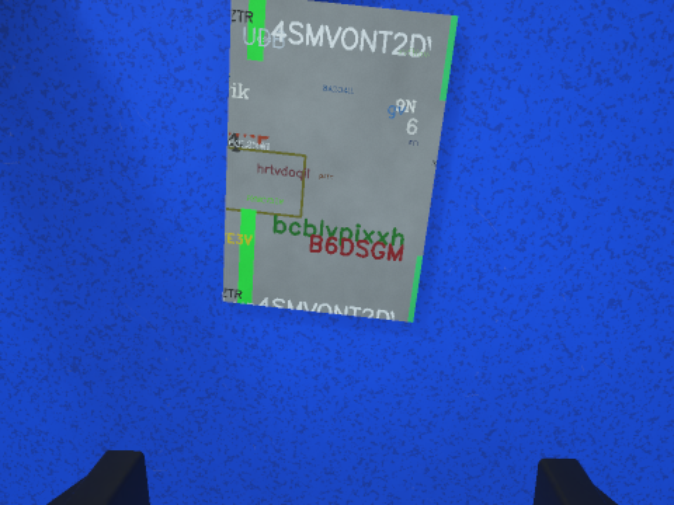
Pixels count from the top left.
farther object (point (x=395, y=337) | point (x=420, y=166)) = point (x=395, y=337)
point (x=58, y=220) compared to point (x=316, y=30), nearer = point (x=316, y=30)
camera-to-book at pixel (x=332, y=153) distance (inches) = 11.8
